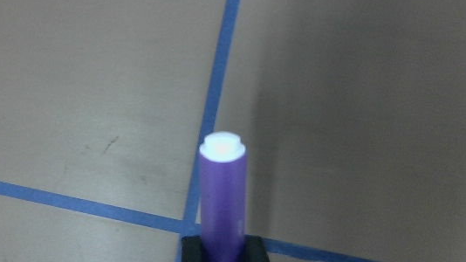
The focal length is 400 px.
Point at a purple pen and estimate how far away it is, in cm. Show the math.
Position in the image: (221, 150)
Edges: (202, 228), (244, 228)
Span in the image = 244 - 202 = 42 px
Actual span ~ 1.5 cm
Distance = focal length * actual span / span in the image = 400 * 1.5 / 42 = 14.3 cm
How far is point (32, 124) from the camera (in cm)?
31.0
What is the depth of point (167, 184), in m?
0.305
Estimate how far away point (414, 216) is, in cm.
29.6
